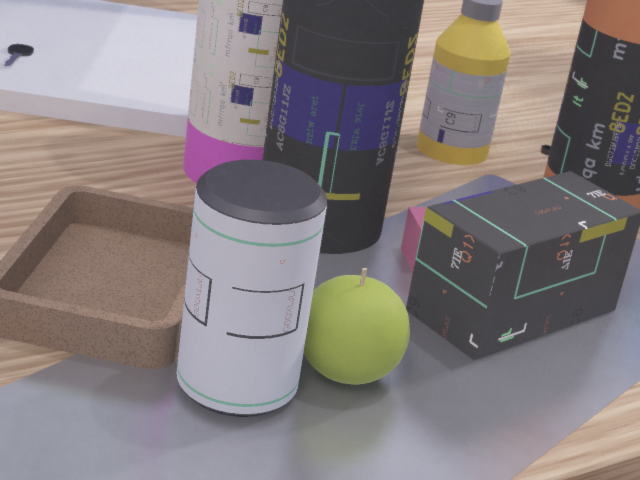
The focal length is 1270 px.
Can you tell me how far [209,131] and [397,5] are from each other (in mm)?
181

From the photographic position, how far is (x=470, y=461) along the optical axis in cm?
66.0

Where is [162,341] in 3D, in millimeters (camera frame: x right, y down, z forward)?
(-85, 55, 686)

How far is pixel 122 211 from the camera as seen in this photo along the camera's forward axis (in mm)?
812

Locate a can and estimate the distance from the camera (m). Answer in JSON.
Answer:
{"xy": [249, 286], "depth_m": 0.624}

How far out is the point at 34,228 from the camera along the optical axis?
75.9 centimetres

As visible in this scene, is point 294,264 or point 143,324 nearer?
point 294,264

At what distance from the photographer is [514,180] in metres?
0.985

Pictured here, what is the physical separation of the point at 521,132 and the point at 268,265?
0.506 m

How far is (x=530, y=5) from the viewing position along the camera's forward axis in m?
1.410

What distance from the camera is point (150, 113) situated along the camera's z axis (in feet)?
3.157

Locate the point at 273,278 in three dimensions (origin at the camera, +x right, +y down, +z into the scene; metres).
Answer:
(-0.023, 0.019, 0.623)

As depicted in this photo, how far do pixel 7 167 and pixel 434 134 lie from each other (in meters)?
0.327

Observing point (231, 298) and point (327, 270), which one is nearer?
point (231, 298)

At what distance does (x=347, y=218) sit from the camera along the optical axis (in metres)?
0.827

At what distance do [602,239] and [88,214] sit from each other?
32.5 cm

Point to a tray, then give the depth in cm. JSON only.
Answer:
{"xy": [101, 273], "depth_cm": 76.8}

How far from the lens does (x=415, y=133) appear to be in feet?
3.412

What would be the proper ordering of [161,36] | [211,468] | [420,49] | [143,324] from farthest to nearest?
1. [420,49]
2. [161,36]
3. [143,324]
4. [211,468]
